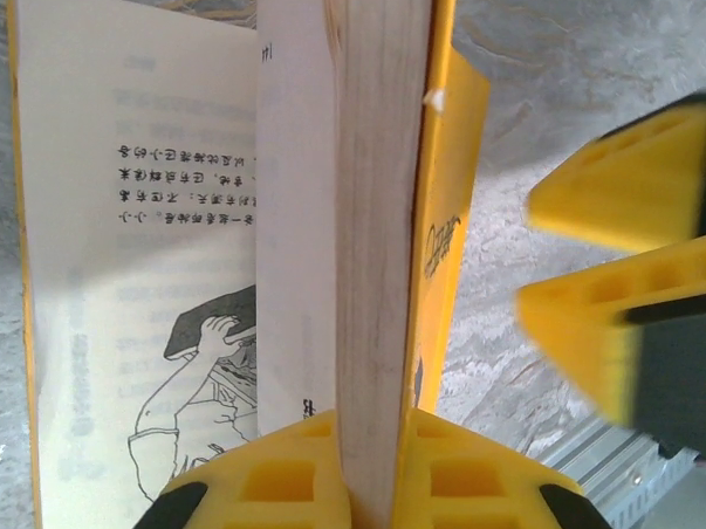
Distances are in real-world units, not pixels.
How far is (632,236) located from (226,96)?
150mm

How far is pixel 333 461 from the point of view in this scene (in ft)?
0.228

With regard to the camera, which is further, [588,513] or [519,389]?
[519,389]

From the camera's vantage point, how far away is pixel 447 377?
0.714 feet

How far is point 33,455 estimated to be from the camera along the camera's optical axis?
0.460ft

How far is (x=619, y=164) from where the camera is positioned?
154mm

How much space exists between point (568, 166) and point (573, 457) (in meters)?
0.211

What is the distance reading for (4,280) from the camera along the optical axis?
127 mm

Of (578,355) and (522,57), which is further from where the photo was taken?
(522,57)

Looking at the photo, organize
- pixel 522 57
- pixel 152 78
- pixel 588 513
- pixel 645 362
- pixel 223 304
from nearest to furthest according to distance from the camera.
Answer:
pixel 588 513
pixel 645 362
pixel 152 78
pixel 223 304
pixel 522 57

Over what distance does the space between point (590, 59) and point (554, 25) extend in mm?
30

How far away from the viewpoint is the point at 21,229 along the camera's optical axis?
0.126 m

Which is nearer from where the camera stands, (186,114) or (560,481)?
(560,481)

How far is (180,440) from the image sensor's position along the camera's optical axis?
16.2cm

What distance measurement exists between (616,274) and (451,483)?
0.243 feet

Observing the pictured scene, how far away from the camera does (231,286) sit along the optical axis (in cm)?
15.8

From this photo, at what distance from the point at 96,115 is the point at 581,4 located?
0.206 m

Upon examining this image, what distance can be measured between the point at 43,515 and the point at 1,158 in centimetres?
11.0

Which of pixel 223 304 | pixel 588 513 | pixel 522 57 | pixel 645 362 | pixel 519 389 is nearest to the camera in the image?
pixel 588 513

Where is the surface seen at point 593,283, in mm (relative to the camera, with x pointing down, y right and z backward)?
(5, 62, -116)

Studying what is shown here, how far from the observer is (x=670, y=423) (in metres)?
0.106

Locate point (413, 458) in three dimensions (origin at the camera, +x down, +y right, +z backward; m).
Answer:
(0.030, 0.009, -0.070)

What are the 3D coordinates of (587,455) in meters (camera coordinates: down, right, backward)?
(0.128, 0.156, -0.300)
